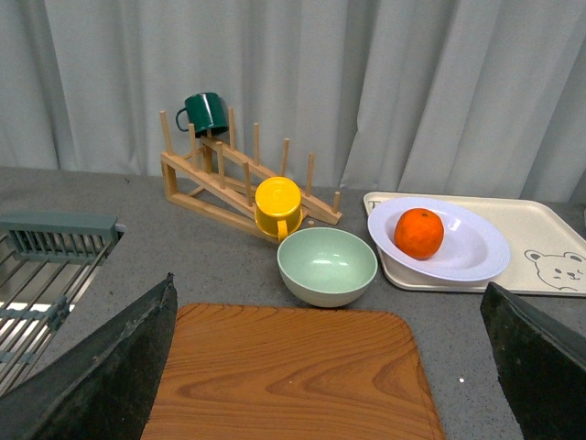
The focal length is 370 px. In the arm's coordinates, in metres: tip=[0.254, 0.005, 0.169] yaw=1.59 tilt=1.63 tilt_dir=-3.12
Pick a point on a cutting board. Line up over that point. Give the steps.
Cutting board: pixel (293, 367)
Going straight down, the gripper lands: below the picture
Gap right in the picture ~ -0.001 m
Gap up in the picture ~ 0.211 m
Picture right, in the arm's axes = (cos(yaw), sin(yaw)) = (cos(1.59), sin(1.59)) = (-0.019, 1.000)
Picture up, in the arm's axes = (-sin(yaw), cos(yaw)) = (-1.000, -0.019)
Move = gap right * picture right + gap up * picture up = -0.001 * (-0.019, 1.000) + 0.211 * (-1.000, -0.019) = (-0.211, -0.005) m
New position = tip + move = (0.254, 0.005) + (-0.211, -0.005) = (0.043, 0.000) m
Distance to move = sqrt((-0.211)**2 + (-0.005)**2) = 0.211 m
Lined up already (within 0.02 m)? 0.211 >= 0.02, so no
